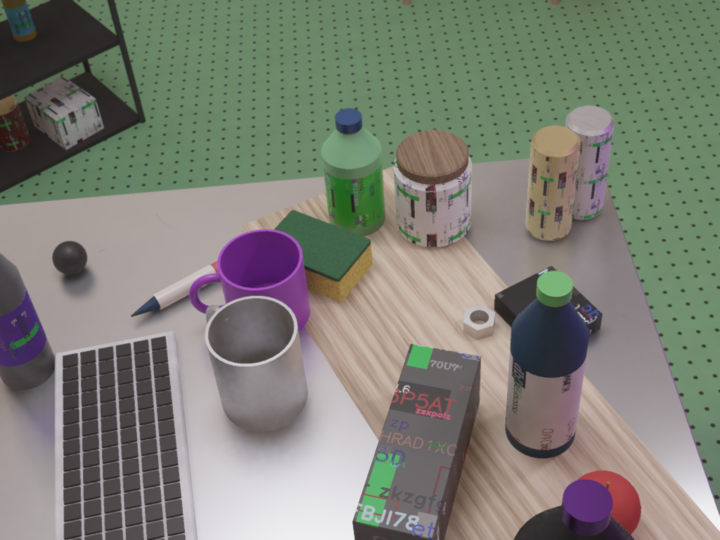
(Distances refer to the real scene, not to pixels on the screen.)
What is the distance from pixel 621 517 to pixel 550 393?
0.401 ft

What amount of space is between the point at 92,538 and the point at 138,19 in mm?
2041

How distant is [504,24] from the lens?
265.2 centimetres

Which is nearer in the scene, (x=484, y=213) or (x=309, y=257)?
(x=309, y=257)

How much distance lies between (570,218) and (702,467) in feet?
1.101

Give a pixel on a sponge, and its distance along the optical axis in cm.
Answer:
(328,254), 118.2 cm

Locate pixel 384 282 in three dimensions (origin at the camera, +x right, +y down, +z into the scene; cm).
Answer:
(2.8, 1.4, 120.3)

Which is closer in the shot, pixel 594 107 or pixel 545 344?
pixel 545 344

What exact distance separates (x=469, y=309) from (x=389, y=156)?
1219 mm

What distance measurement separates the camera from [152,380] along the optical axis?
1107 mm

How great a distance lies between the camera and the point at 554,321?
90.8 cm

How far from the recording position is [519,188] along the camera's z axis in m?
1.299

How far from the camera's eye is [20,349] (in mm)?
1084

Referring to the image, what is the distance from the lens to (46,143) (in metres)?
2.416

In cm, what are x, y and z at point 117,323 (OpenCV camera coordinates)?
(-27.2, 6.0, 118.5)

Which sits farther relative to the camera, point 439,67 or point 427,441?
point 439,67

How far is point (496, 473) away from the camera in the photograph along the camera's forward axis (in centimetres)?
101.8

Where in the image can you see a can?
[591,158]

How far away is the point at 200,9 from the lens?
2.790 metres
